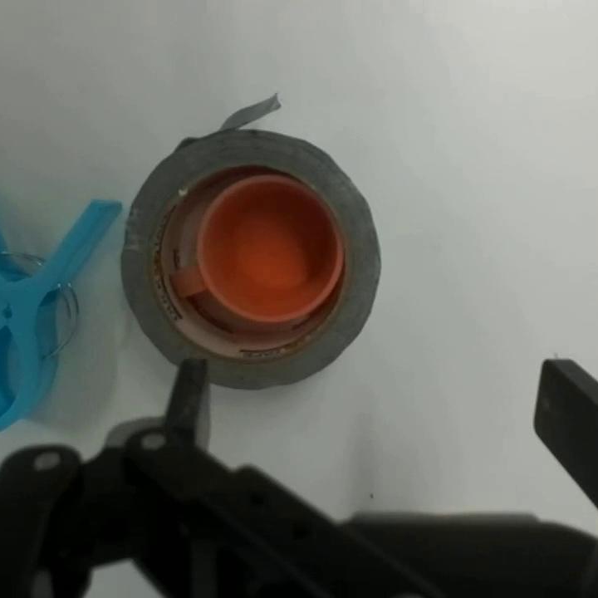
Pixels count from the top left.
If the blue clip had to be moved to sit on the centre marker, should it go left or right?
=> Right.
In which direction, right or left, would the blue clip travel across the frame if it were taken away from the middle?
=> Left.
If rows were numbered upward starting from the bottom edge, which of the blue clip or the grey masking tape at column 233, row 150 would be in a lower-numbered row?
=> The blue clip.
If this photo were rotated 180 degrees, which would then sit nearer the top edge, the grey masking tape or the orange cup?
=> The orange cup.
